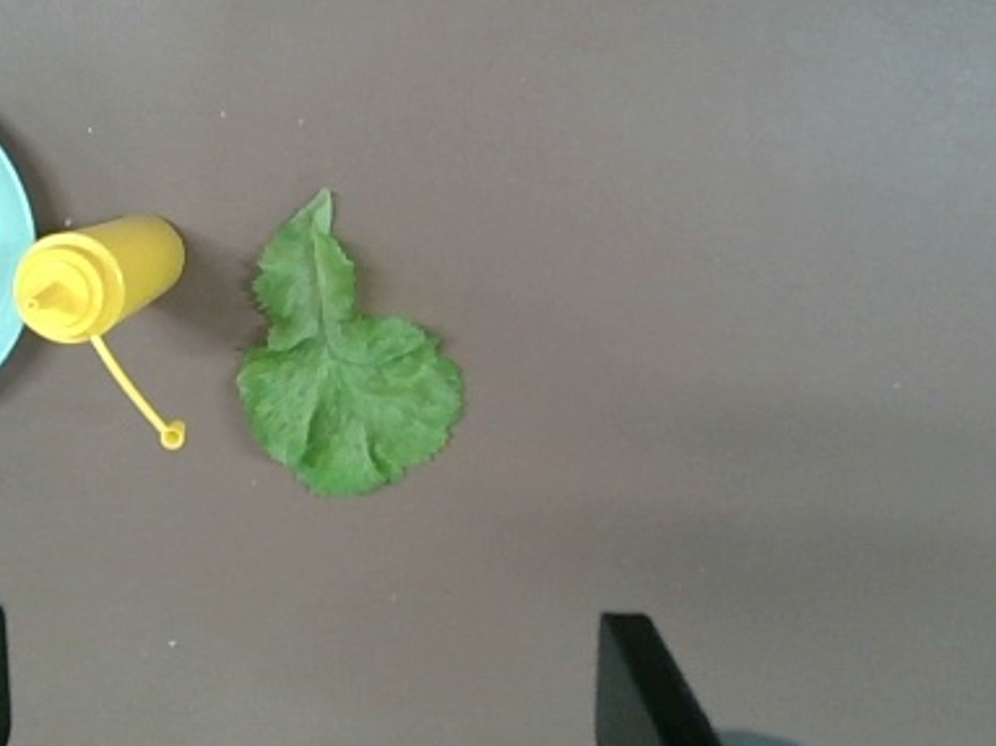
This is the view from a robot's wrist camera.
Seen from the camera, which direction should I sweep my arm to get from the green lettuce leaf over to the yellow squeeze bottle at 79,279: left or right?
Answer: left
When the wrist drifts right in the image from above the yellow squeeze bottle at 79,279, is it going toward or away from the green lettuce leaf?
Answer: toward
Which side of the photo, top or bottom, should a crop start from so that the green lettuce leaf disappears before the yellow squeeze bottle at 79,279?
Answer: bottom
